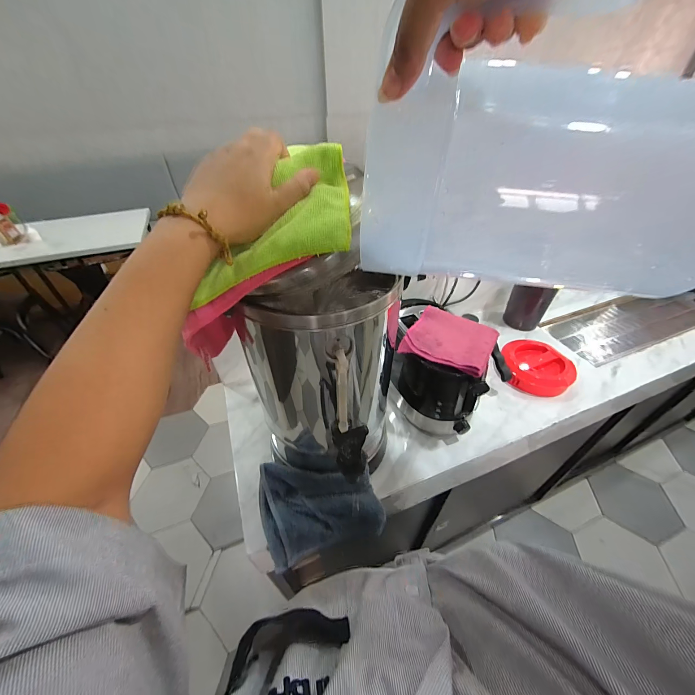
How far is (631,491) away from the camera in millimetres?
1590

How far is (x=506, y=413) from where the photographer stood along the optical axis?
640 mm

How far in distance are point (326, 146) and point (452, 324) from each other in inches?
15.43

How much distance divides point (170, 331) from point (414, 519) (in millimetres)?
999

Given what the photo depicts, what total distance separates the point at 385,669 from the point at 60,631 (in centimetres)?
17.7

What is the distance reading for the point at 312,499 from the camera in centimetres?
49.8

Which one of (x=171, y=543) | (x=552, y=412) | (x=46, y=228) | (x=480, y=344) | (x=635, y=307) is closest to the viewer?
(x=480, y=344)

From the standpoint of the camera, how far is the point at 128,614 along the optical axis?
0.561 ft

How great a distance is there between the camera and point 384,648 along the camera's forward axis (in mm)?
199

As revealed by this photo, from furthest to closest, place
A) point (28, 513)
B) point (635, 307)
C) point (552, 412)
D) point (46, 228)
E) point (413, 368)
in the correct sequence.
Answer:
point (46, 228), point (635, 307), point (552, 412), point (413, 368), point (28, 513)

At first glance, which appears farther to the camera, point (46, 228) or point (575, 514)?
point (46, 228)

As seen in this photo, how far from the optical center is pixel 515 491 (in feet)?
4.539

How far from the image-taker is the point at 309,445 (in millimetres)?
491

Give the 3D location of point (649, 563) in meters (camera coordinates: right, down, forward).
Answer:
(1.254, 0.900, 1.249)

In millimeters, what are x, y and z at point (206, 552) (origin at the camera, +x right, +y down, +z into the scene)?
(-597, 865, 1267)

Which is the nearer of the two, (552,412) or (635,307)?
(552,412)

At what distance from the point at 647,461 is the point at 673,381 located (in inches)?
54.39

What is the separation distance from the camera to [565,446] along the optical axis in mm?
1233

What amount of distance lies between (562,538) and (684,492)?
762 millimetres

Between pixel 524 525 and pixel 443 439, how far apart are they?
115.5cm

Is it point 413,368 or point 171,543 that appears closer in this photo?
point 413,368

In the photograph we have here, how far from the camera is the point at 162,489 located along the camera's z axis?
1450 mm

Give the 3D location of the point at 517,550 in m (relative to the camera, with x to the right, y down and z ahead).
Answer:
(0.147, 0.175, 0.259)
